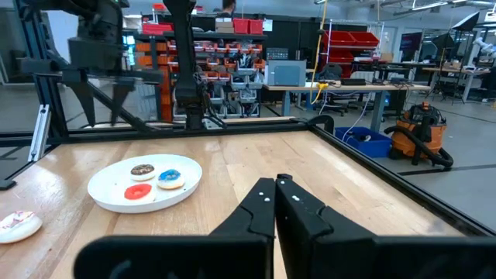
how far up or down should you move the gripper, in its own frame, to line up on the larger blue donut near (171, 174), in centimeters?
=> 16.5 cm down
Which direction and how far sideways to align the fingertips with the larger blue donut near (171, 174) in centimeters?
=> 15.3 cm left
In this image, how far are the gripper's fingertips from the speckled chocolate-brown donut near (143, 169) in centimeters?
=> 43.8 cm
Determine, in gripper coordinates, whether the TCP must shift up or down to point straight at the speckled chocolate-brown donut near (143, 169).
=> down
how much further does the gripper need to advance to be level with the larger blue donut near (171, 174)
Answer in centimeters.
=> 31.1 cm
